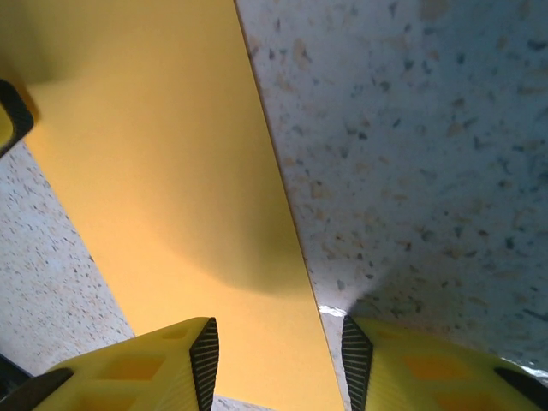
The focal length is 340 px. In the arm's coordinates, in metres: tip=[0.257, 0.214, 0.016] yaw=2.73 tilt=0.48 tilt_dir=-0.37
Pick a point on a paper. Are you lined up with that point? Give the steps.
Paper: pixel (163, 171)
Spot straight below the gripper: (295, 309)
Gap right in the image ≈ -0.044 m
Gap up in the image ≈ 0.038 m
Image right, in the arm's axes = (cos(yaw), sin(yaw)) = (cos(2.73), sin(2.73)) = (-0.916, 0.400)
Image up, in the arm's axes = (-sin(yaw), cos(yaw)) = (-0.400, -0.916)
Move = gap right × image right + gap up × image up = -0.044 × (-0.916, 0.400) + 0.038 × (-0.400, -0.916) = (0.025, -0.052) m
New position = tip + move = (0.257, 0.214) + (0.025, -0.052) = (0.282, 0.162) m
Distance to move = √(0.025² + (-0.052)²) = 0.058 m
Lined up (within 0.02 m)? 0.058 ≥ 0.02, so no
